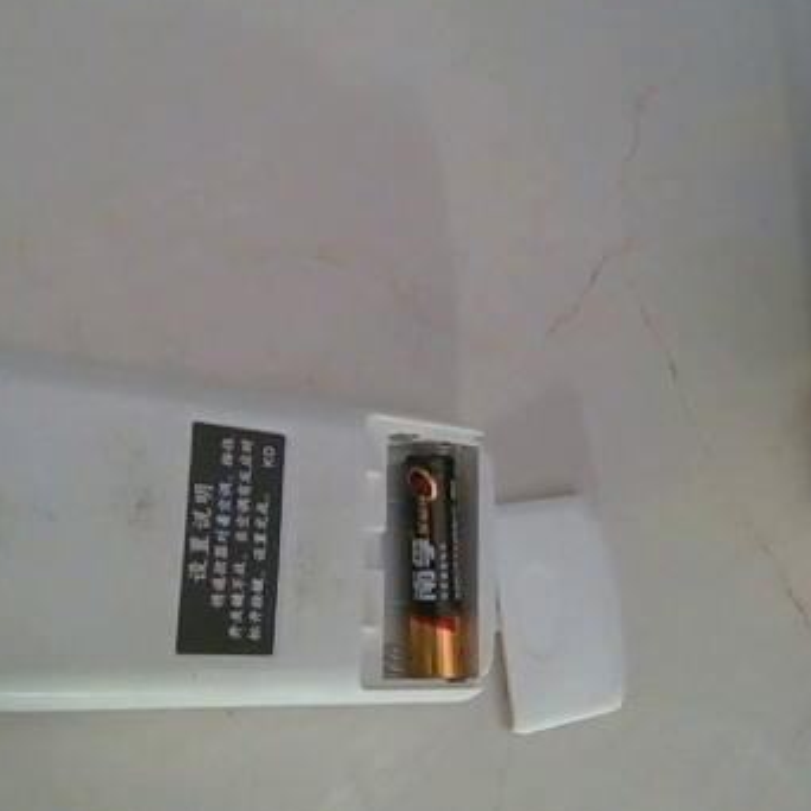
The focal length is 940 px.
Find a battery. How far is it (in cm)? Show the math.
Position in the image: (437, 650)
Opposite edges: (438, 446), (438, 679)
Span in the image = 679 - 446 = 233 px
Physical span: about 4.4 cm
Distance = focal length * physical span / span in the image = 940 * 4.4 / 233 = 17.8 cm
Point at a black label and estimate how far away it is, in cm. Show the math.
Position in the image: (231, 541)
Opposite edges: (224, 654), (240, 429)
Span in the image = sqrt((240 - 224)^2 + (654 - 429)^2) = 226 px
Physical span: about 3.7 cm
Distance = focal length * physical span / span in the image = 940 * 3.7 / 226 = 15.4 cm
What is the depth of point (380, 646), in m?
0.17
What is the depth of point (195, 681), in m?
0.15
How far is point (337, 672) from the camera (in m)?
0.16
